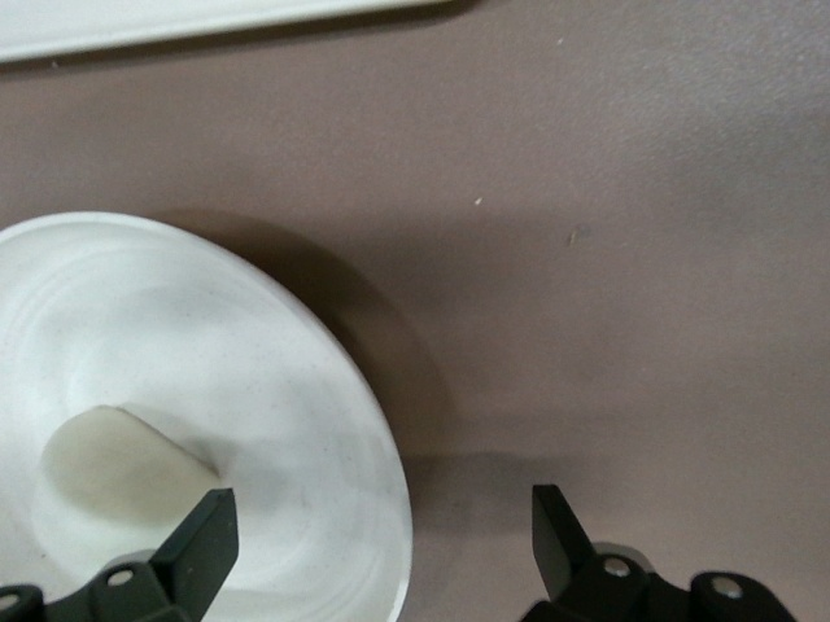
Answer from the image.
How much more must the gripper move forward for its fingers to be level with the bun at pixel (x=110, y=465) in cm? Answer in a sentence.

That'd be 3.3 centimeters.

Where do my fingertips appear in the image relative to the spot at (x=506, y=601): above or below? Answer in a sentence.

The fingertips appear above the spot at (x=506, y=601) in the image.

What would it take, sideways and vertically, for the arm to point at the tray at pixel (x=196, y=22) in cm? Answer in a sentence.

The move is 5.3 centimeters left and 14.5 centimeters up.

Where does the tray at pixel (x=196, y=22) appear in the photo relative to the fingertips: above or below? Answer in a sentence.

The tray at pixel (x=196, y=22) appears above the fingertips in the photo.

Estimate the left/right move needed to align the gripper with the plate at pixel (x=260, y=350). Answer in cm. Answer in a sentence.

It's 4.4 centimeters left.

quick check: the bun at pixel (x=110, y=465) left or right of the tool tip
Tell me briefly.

Hmm, left.

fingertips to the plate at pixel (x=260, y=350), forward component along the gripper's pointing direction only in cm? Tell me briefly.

1.5 centimeters.

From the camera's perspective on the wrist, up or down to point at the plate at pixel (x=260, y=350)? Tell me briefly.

Should be up.

